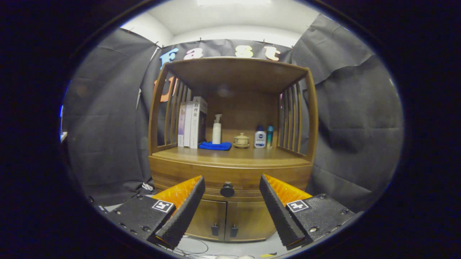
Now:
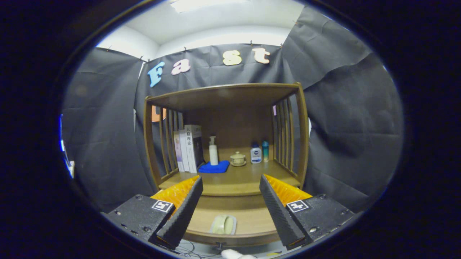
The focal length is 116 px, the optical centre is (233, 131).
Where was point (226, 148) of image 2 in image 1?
[230, 128]
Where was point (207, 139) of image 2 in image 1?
[212, 118]
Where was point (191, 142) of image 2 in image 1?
[197, 114]
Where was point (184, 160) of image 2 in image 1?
[185, 133]
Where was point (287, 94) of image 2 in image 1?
[296, 79]
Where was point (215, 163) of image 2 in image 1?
[217, 142]
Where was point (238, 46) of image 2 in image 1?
[251, 43]
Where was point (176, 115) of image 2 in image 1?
[185, 89]
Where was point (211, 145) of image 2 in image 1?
[216, 123]
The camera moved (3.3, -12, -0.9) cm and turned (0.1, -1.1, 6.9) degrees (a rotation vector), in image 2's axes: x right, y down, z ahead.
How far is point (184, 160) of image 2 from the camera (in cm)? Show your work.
Same point in image 1: (185, 133)
Lens distortion: too large to triangulate
Depth ≈ 50.5 cm
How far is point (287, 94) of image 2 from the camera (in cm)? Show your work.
Same point in image 1: (296, 79)
Lens distortion: too large to triangulate
Depth ≈ 39.2 cm
